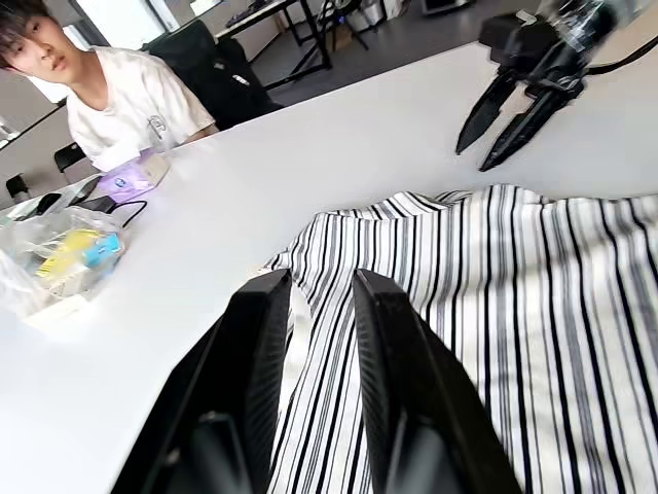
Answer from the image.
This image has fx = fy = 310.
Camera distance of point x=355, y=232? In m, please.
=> 0.325
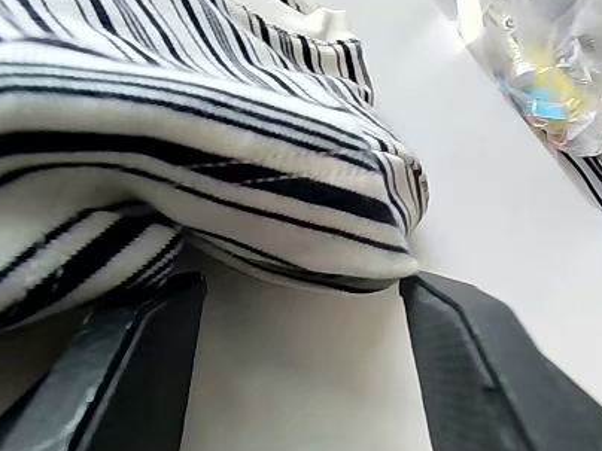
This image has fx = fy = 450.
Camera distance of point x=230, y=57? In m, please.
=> 0.137
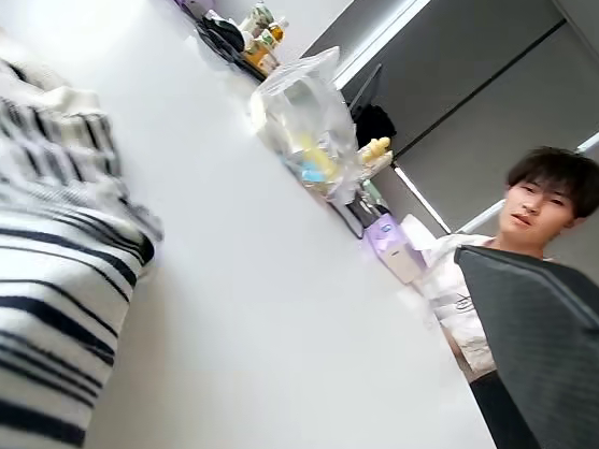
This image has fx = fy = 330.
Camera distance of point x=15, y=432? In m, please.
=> 0.065
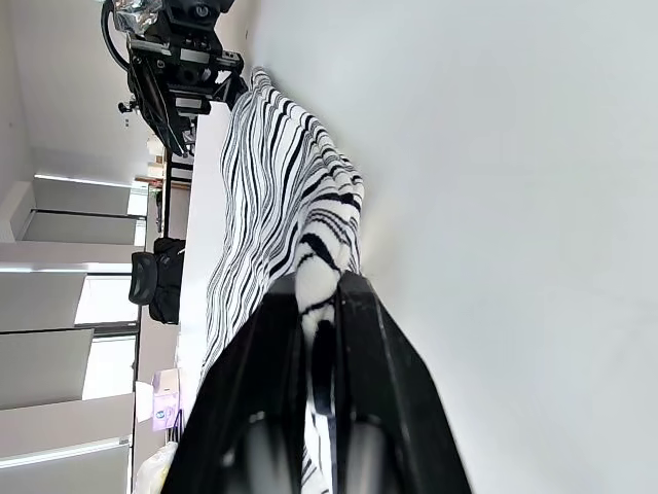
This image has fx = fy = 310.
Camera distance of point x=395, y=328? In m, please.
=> 0.068
